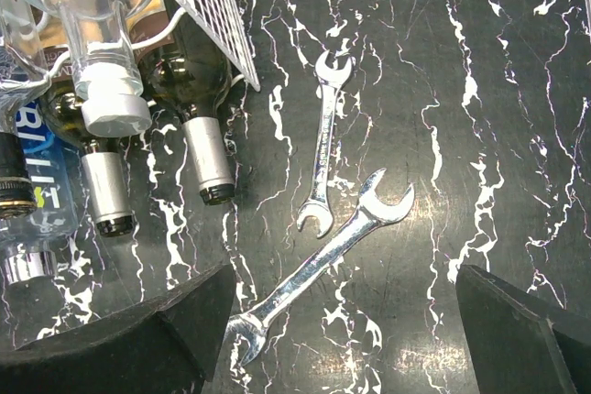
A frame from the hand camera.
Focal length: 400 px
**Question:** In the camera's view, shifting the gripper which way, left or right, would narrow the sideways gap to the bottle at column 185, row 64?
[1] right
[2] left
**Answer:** 2

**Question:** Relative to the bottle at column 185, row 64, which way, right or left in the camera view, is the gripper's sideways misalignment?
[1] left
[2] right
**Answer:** 2

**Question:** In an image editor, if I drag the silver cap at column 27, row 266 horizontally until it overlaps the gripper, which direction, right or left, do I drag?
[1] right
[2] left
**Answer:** 1

